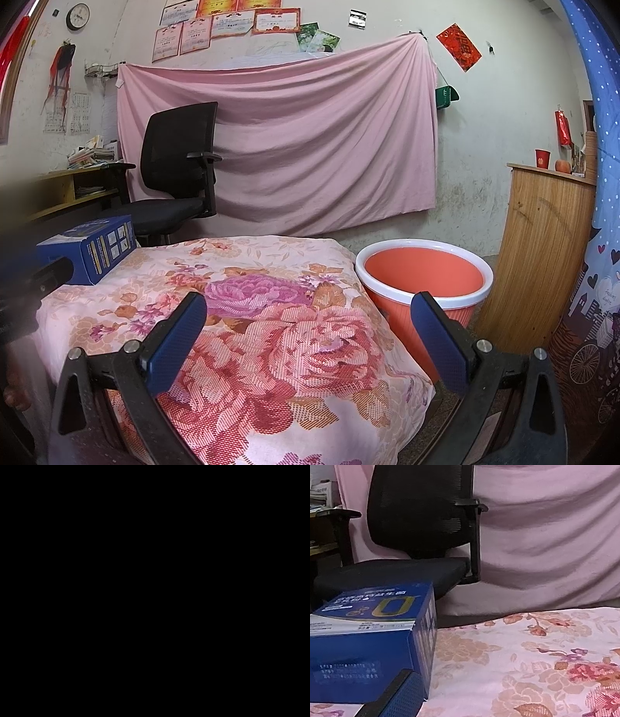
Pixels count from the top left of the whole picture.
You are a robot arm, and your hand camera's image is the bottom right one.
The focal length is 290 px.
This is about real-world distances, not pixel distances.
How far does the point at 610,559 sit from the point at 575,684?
1.034m

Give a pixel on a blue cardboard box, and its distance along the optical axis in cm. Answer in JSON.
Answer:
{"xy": [362, 644], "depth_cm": 24.2}

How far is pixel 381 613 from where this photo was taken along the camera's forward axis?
289mm

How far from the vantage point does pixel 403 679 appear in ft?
0.336

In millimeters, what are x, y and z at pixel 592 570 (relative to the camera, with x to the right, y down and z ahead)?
(538, -86, 1141)

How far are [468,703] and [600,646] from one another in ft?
0.650

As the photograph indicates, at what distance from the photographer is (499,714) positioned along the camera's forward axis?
0.223 metres

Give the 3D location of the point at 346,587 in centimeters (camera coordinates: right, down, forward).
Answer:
(-34.6, -1.1, 78.7)

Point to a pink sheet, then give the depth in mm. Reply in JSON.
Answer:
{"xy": [564, 484], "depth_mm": 1082}

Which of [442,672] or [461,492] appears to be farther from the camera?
[461,492]

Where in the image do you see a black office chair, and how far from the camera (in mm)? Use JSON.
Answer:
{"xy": [427, 517], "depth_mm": 1070}

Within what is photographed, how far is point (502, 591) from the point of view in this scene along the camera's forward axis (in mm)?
1226

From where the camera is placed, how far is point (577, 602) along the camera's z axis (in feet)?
3.939

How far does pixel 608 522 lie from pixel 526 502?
368mm

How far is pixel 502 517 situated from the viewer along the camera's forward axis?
1152mm

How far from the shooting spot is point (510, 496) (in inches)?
44.16

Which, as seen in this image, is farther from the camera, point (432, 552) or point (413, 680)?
point (432, 552)

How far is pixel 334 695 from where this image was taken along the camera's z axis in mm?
253

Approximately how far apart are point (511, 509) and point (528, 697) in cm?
99.6

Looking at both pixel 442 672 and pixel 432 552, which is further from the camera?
pixel 432 552
